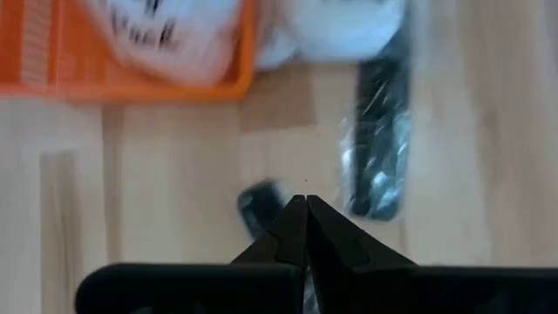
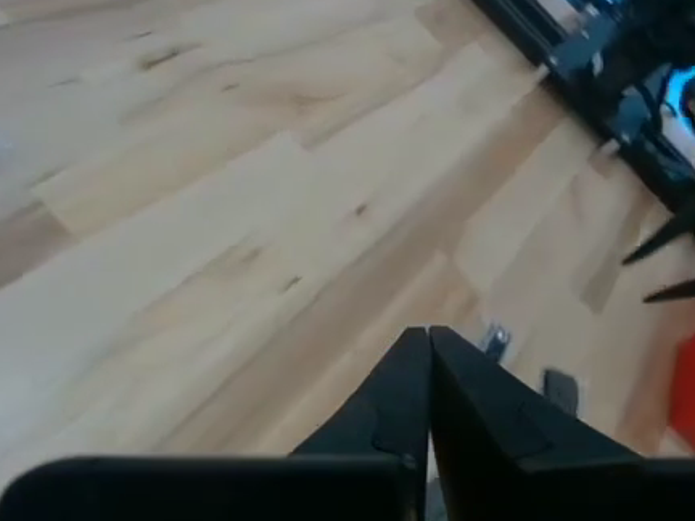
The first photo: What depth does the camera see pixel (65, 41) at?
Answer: Approx. 177mm.
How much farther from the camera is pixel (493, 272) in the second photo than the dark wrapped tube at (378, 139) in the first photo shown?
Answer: 218mm.
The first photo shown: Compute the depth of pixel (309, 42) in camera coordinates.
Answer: Approx. 145mm.
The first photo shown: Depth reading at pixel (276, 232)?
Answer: Approx. 73mm.
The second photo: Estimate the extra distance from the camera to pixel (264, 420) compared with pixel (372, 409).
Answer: Approx. 196mm.
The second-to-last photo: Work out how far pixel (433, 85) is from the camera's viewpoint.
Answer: Approx. 161mm.
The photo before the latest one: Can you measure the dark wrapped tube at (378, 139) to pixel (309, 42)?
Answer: Approx. 65mm.
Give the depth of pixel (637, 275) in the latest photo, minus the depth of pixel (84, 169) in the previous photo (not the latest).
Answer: 278mm.
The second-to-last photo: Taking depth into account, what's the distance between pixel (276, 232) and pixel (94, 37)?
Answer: Approx. 186mm.
